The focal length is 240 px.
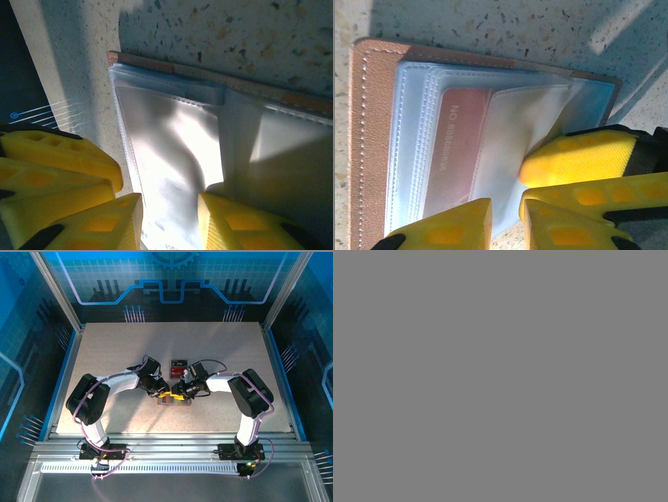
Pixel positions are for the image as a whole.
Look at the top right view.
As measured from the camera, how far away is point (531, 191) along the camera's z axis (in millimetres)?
100

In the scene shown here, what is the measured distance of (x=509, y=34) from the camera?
0.317 feet

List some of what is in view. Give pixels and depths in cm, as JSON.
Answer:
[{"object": "card holder", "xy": [369, 149], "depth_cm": 8.4}]

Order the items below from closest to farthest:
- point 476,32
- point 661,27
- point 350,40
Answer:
1. point 350,40
2. point 476,32
3. point 661,27

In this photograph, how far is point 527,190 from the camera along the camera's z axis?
0.336ft

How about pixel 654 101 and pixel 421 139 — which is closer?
pixel 421 139

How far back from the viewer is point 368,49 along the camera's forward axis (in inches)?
2.75

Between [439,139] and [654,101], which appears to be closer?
[439,139]

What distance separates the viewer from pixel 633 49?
156mm

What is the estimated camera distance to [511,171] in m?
0.13

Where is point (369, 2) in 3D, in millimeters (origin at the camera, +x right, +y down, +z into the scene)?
(-37, -35, 66)

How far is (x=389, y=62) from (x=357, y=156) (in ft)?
0.12

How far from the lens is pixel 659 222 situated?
75 mm

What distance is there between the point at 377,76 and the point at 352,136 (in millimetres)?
23

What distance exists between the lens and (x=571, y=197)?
9.2 centimetres

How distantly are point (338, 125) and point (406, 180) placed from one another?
0.107 feet

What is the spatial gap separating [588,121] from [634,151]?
0.134 ft

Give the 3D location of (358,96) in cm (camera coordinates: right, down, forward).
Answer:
(-4.5, -0.9, 7.4)
